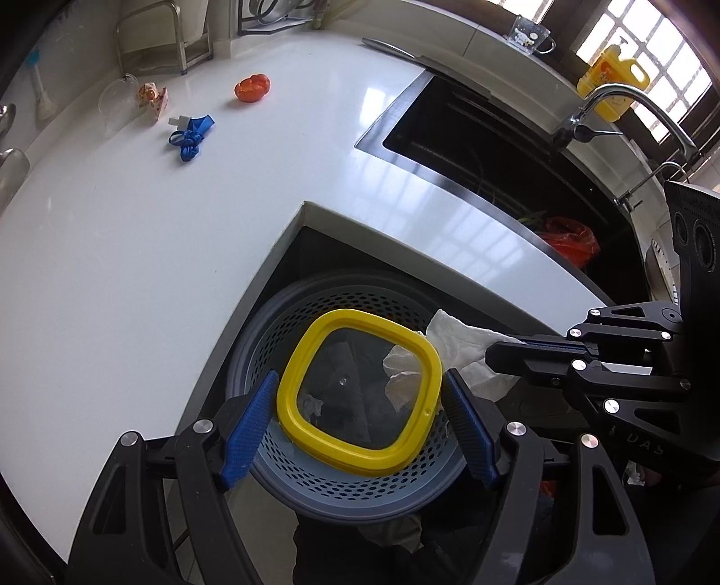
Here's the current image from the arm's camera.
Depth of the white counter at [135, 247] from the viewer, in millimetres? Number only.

175

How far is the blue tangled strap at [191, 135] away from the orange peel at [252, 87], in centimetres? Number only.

10.4

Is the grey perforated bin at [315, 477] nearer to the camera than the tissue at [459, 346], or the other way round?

tissue

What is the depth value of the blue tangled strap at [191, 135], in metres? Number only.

0.208

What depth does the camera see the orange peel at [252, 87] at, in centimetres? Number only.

24.3

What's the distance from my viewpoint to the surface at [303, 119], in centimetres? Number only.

26.5

